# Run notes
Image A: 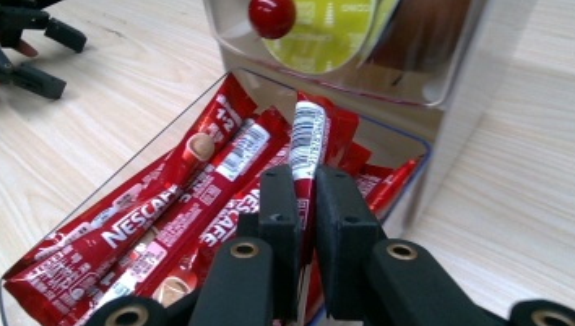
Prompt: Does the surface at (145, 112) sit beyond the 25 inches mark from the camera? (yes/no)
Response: No.

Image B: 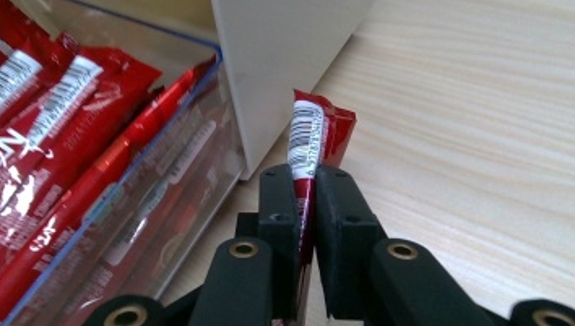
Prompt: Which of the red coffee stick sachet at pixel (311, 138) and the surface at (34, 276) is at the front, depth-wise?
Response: The surface at (34, 276).

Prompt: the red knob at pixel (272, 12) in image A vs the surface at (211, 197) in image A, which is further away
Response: The surface at (211, 197) in image A.

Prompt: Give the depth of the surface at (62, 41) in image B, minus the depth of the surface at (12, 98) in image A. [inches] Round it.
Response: -8 inches.

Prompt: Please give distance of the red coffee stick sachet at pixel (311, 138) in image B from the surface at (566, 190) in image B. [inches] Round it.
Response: 5 inches.

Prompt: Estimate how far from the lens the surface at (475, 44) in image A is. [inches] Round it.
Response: 5 inches.

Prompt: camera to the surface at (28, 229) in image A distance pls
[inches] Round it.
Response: 9 inches.

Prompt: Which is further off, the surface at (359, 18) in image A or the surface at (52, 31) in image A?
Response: The surface at (52, 31) in image A.

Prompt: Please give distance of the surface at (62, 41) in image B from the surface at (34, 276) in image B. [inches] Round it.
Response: 4 inches.

